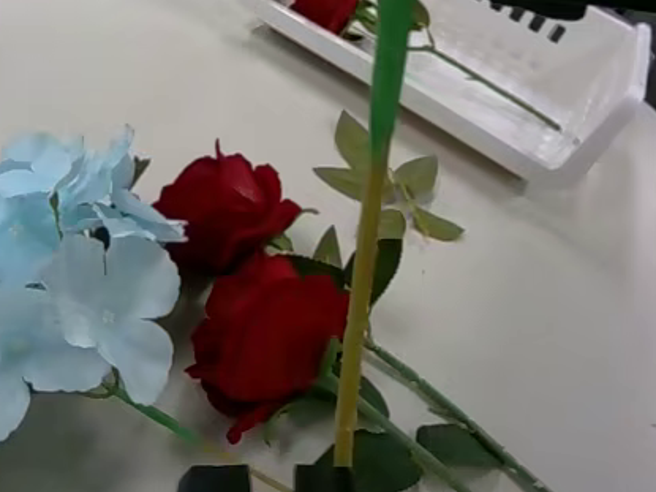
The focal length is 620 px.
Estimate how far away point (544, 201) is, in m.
0.56
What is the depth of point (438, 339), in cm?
38.7
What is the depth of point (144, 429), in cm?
28.4
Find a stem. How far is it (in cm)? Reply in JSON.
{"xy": [528, 481], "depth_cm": 32.8}
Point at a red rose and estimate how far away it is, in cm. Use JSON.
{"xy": [260, 337], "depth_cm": 27.4}
